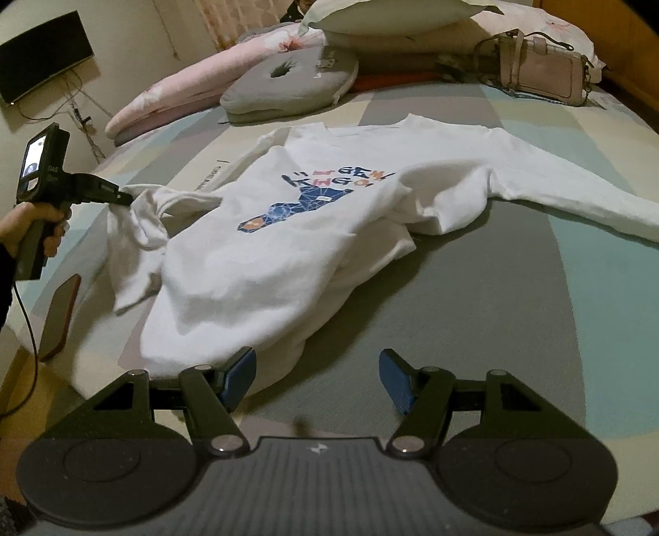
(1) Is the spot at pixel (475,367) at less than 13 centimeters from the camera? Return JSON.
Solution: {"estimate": false}
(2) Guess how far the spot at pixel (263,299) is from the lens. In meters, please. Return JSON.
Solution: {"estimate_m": 0.183}
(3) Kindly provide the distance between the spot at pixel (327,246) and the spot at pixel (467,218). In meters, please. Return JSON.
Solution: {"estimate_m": 0.142}
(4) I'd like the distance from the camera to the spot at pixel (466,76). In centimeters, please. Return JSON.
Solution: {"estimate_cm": 54.5}
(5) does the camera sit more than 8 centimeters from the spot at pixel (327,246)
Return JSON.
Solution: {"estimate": true}
